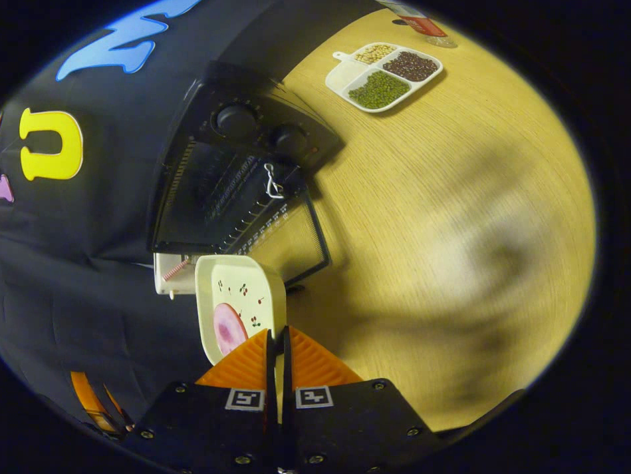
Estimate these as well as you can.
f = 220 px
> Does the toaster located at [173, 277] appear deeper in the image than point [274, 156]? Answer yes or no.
yes
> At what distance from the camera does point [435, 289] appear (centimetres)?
approx. 16.2 centimetres
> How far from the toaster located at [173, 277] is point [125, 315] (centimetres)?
approx. 57.0 centimetres
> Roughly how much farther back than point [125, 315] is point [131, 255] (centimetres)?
approx. 13.9 centimetres
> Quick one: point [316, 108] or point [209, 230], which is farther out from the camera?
point [209, 230]
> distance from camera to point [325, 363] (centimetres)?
approx. 9.3 centimetres
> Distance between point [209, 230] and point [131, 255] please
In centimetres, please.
approx. 73.5 centimetres
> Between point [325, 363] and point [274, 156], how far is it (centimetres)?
approx. 22.4 centimetres
